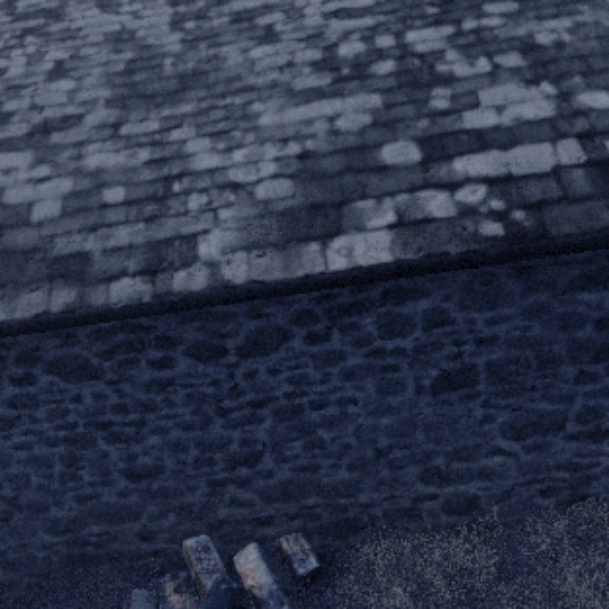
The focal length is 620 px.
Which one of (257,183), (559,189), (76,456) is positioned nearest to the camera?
(559,189)

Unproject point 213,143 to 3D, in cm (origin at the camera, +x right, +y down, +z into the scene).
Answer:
(-87, -155, 571)

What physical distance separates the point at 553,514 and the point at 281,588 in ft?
8.00

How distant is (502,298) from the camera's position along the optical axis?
521 cm

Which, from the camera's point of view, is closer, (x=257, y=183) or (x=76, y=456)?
(x=257, y=183)

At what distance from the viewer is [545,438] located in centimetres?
566

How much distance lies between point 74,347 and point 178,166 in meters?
1.82

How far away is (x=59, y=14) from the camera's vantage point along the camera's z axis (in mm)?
7011

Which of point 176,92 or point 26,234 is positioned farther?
point 176,92

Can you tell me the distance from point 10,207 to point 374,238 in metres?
3.34

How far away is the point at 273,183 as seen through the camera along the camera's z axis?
17.6ft

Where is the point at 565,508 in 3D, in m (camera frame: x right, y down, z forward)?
(2.28, 1.73, 5.91)

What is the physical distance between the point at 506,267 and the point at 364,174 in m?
1.40

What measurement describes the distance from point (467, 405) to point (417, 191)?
1877 millimetres

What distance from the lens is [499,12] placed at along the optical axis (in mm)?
6007

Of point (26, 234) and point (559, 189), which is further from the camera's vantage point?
point (26, 234)

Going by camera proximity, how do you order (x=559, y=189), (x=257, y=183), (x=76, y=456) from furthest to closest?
(x=76, y=456) → (x=257, y=183) → (x=559, y=189)

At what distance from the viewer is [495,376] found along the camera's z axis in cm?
546

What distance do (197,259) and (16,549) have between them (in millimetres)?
3254

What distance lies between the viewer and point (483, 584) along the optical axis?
546 centimetres

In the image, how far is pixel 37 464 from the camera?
5788 millimetres

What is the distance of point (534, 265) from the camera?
512 cm

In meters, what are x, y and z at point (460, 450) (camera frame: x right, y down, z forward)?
(1.34, 1.20, 5.71)
